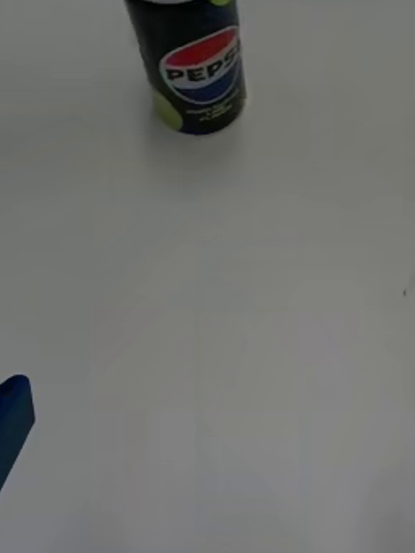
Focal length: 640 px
The can located at (188, 30) lies at roughly 27 cm from the camera.
Comparing pixel (28, 514) with pixel (106, 57), the object at greater depth is pixel (106, 57).
From the viewpoint of this photo, pixel (297, 109) is 35 cm away.
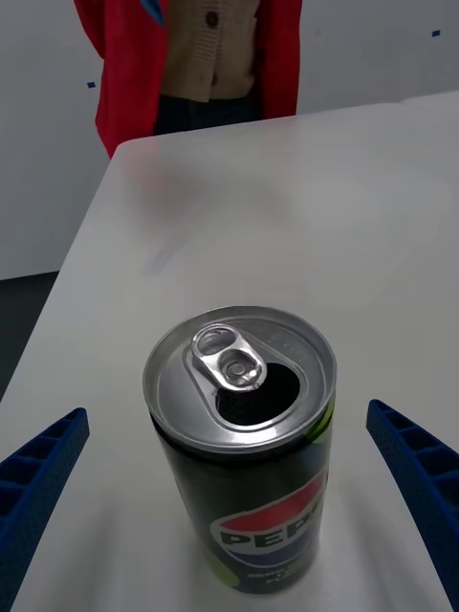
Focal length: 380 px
The can located at (244, 430) lies at roughly 9 cm from the camera.
Comparing pixel (132, 569) with pixel (337, 304), the object at greater depth is pixel (337, 304).
From the viewpoint of this photo, pixel (369, 353) is 24 cm away.
